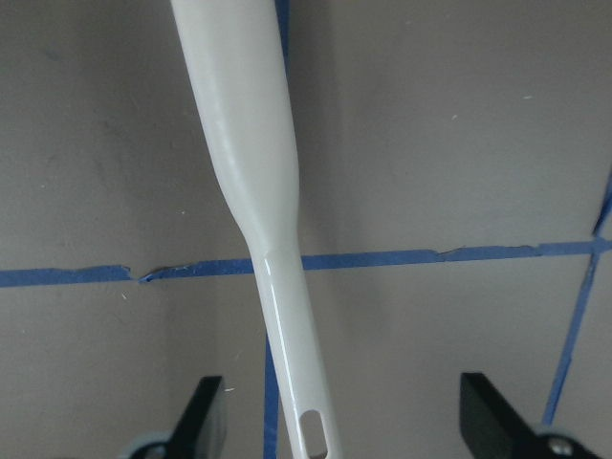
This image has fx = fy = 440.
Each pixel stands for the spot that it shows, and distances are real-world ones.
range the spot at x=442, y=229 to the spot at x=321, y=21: 15 centimetres
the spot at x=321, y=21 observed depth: 22 centimetres
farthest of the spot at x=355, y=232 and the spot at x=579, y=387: The spot at x=579, y=387
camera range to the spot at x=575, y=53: 26 centimetres
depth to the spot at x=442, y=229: 29 centimetres
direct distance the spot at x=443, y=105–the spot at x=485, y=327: 17 centimetres
